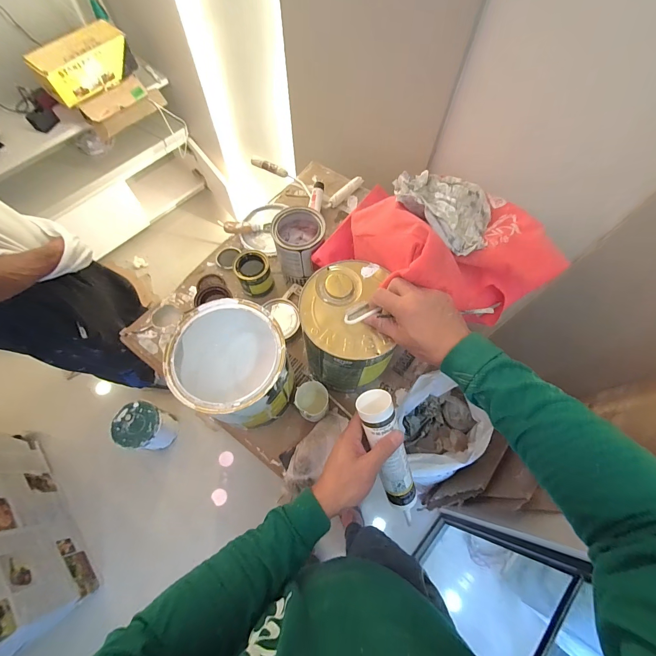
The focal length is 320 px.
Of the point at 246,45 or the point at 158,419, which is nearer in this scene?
the point at 246,45

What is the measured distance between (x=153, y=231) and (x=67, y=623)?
173.4 centimetres

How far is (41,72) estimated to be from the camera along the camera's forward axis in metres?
1.086

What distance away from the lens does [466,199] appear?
530mm

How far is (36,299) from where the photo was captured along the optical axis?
0.689m

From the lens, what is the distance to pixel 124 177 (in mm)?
1632

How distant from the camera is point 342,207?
2.684 feet

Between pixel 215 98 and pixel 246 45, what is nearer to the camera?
pixel 246 45

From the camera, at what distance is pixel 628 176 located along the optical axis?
580mm

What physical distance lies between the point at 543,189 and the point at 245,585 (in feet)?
2.943

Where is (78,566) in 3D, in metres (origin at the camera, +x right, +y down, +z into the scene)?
(-0.878, 0.843, 1.142)

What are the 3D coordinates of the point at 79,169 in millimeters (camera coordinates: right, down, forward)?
(-1136, -727, 1482)

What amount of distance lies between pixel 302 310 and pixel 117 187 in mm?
1678

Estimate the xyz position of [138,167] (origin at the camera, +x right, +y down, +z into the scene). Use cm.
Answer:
(-97.0, -82.0, 165.6)

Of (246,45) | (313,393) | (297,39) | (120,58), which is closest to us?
(313,393)

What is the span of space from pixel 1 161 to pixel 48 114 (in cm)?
25.4

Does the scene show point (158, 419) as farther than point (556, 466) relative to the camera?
Yes

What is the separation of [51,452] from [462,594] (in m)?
1.795

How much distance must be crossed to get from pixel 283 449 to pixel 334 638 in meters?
0.329

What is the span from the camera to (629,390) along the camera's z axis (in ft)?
2.561

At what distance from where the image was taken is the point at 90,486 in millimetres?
1329

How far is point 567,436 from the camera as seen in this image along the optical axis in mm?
310

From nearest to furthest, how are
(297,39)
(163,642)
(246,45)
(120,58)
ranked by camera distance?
(163,642) < (297,39) < (246,45) < (120,58)
